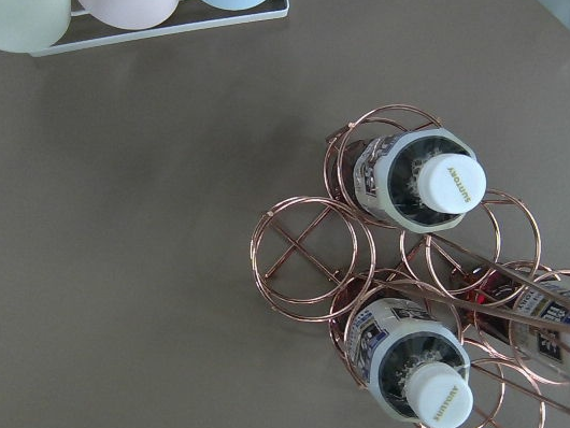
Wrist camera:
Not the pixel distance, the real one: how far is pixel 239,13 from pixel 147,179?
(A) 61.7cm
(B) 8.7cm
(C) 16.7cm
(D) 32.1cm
C
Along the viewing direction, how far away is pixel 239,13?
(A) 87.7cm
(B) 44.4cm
B
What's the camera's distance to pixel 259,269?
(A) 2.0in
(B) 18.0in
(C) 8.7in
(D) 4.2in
B
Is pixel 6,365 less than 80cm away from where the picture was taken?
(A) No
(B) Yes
B
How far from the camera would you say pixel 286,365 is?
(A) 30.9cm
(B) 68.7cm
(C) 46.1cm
C
